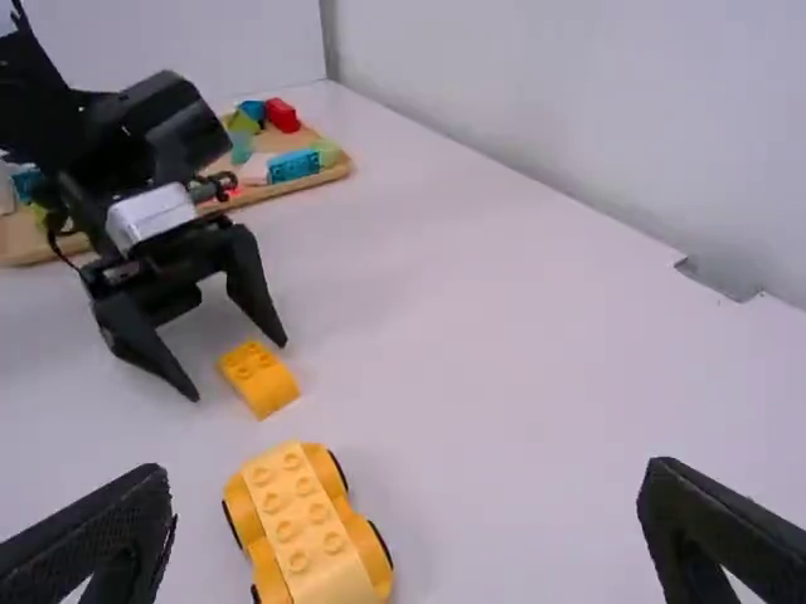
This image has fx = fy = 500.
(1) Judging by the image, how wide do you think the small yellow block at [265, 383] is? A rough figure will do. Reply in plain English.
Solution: The span of the small yellow block at [265, 383] from edge to edge is 3 centimeters.
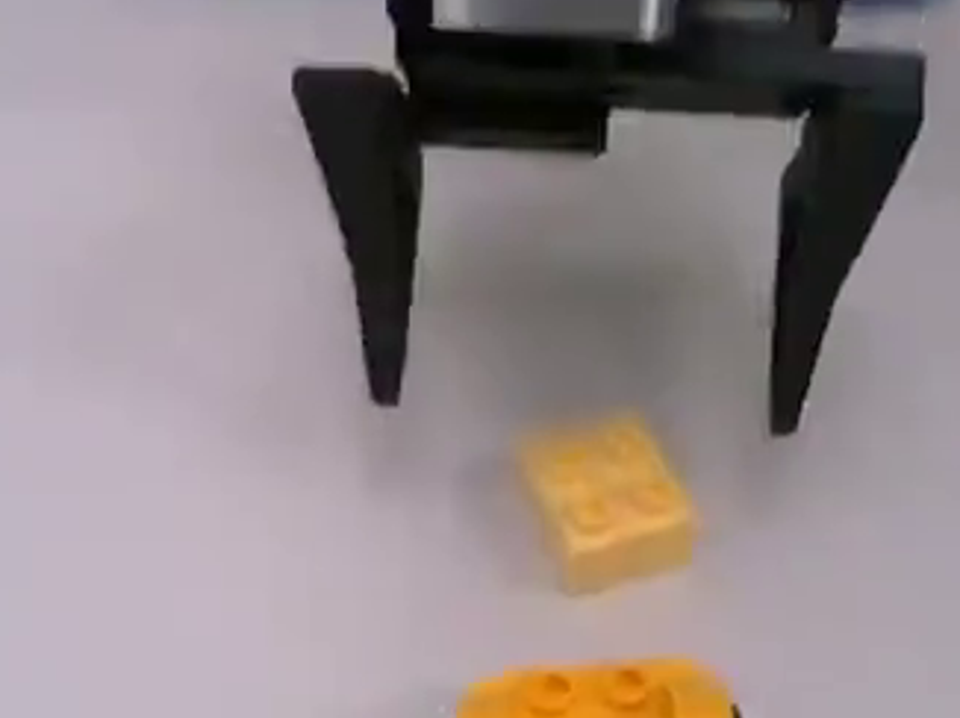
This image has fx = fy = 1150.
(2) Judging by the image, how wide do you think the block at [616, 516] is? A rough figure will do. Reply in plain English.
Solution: The span of the block at [616, 516] from edge to edge is 4 centimeters.
